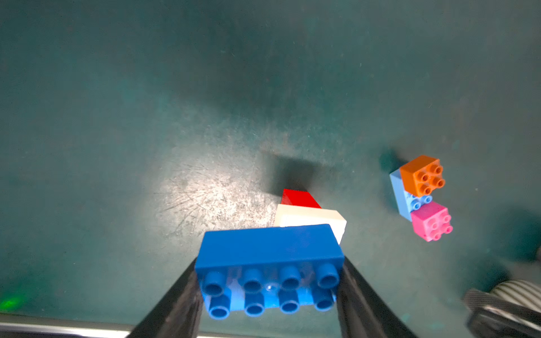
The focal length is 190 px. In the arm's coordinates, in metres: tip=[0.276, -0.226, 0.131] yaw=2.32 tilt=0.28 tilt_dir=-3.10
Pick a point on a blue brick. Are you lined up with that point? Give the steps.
Blue brick: pixel (260, 269)
Spot straight below the gripper: (268, 272)
Error right in the picture ≈ -0.006 m
Error up in the picture ≈ 0.014 m
Picture right, in the arm's axes = (cos(yaw), sin(yaw)) = (cos(2.32), sin(2.32)) = (-0.681, 0.732)
Picture up, in the arm's axes = (-sin(yaw), cos(yaw)) = (-0.732, -0.681)
Move = error right · picture right + error up · picture up = -0.006 · (-0.681, 0.732) + 0.014 · (-0.732, -0.681) = (-0.006, -0.014) m
New position = tip + move = (0.276, -0.226) + (-0.006, -0.014) = (0.270, -0.240) m
Distance to move = √((-0.006)² + (-0.014)²) = 0.015 m
Lined up (within 0.02 m)? 0.015 < 0.02, so yes
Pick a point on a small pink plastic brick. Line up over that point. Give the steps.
Small pink plastic brick: pixel (431, 218)
Spot straight below the gripper: (268, 272)
Error right in the picture ≈ 0.197 m
Error up in the picture ≈ -0.037 m, ignoring height (the point only appears above the landing spot because of the viewpoint)
Picture right, in the arm's axes = (cos(yaw), sin(yaw)) = (cos(2.32), sin(2.32)) = (-0.681, 0.732)
Picture up, in the arm's axes = (-sin(yaw), cos(yaw)) = (-0.732, -0.681)
Move = error right · picture right + error up · picture up = 0.197 · (-0.681, 0.732) + (-0.037) · (-0.732, -0.681) = (-0.107, 0.169) m
New position = tip + move = (0.276, -0.226) + (-0.107, 0.169) = (0.169, -0.057) m
Distance to move = √((-0.107)² + 0.169²) = 0.200 m
Already lined up (within 0.02 m)? 0.200 ≥ 0.02, so no
